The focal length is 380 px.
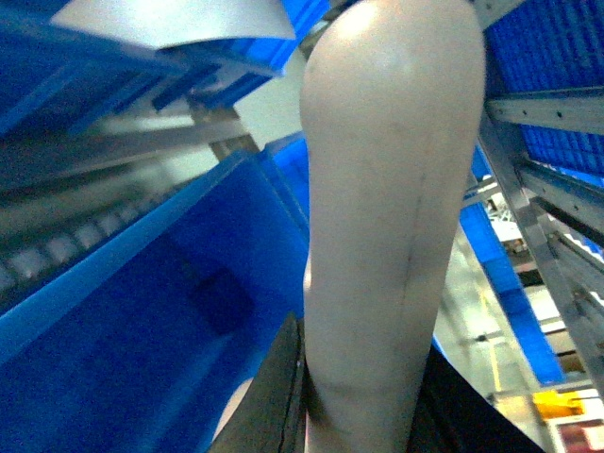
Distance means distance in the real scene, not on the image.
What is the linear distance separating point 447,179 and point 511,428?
0.138 feet

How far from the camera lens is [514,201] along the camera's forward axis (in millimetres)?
782

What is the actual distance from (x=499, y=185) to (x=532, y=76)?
0.880ft

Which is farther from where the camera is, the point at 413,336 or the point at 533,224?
the point at 533,224

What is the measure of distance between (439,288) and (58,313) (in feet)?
0.603

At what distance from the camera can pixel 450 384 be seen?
6.7 cm

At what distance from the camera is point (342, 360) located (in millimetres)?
70

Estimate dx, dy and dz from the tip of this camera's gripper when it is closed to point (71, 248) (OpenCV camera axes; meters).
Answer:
(-0.244, -0.009, 0.280)

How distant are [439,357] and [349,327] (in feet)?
0.068

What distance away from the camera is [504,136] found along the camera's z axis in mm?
724

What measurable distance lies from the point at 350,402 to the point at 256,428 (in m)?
0.019

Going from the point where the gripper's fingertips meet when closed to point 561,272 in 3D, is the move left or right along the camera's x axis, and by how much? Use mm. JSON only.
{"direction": "right", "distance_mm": 510}

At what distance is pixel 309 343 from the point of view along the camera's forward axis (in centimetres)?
7.6

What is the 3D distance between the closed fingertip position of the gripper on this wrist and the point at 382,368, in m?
0.032

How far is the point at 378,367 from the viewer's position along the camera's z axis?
0.225 ft

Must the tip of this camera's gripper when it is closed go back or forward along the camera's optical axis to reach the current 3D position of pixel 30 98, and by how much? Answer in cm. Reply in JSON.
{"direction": "forward", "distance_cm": 16.7}

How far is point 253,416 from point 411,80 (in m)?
0.059

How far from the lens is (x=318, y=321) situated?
70 millimetres

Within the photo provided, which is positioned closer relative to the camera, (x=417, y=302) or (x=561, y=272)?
(x=417, y=302)

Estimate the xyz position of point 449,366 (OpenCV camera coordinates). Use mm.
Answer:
(26, 25, 71)

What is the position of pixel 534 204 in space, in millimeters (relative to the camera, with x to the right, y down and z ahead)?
(456, -62, 764)

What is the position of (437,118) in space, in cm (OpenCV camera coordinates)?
(1.8, -1.7, 5.4)

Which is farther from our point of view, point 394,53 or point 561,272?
point 561,272

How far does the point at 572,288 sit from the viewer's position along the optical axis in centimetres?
77.9

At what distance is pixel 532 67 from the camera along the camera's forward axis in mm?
528
